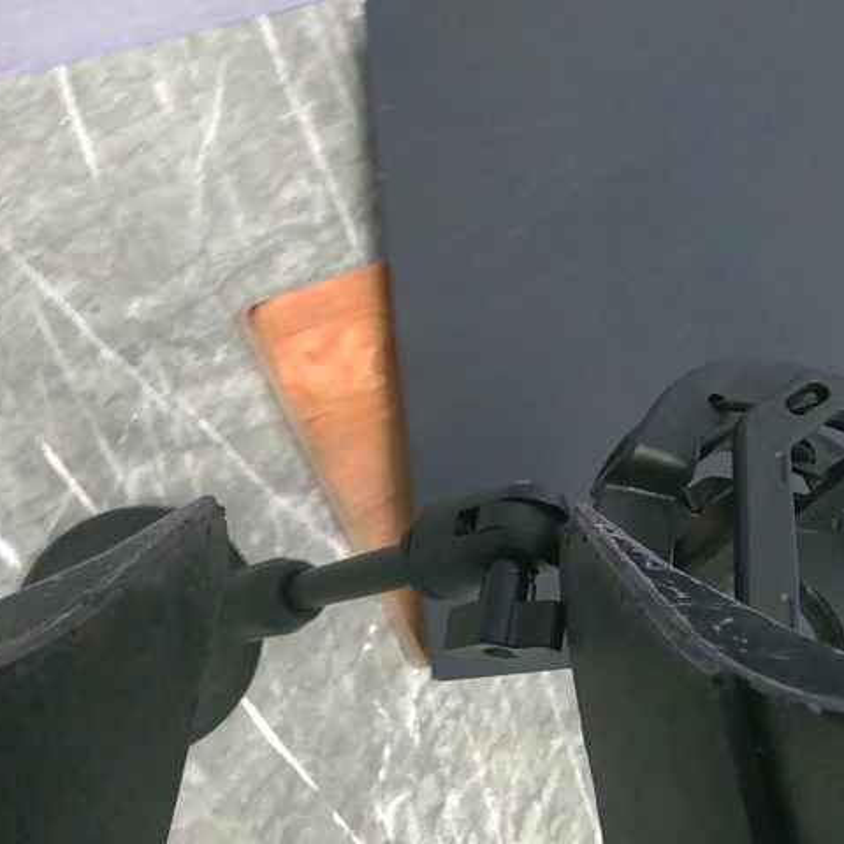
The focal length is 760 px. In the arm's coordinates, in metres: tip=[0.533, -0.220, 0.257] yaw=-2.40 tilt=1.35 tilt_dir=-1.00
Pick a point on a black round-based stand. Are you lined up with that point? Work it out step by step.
Black round-based stand: pixel (80, 537)
Spot straight below the gripper: (74, 638)
Offset right in the picture ≈ -0.009 m
Offset up in the picture ≈ 0.039 m
Picture right, in the arm's axes = (cos(yaw), sin(yaw)) = (cos(-2.40), sin(-2.40)) = (-0.737, -0.675)
Picture up, in the arm's axes = (-sin(yaw), cos(yaw)) = (0.675, -0.737)
Move = offset right × picture right + offset up × picture up = -0.009 × (-0.737, -0.675) + 0.039 × (0.675, -0.737) = (0.033, -0.023) m
New position = tip + move = (0.533, -0.220) + (0.033, -0.023) = (0.566, -0.243) m
Distance to move = √(0.033² + (-0.023)²) = 0.040 m
Lined up (within 0.02 m)? 0.040 ≥ 0.02, so no
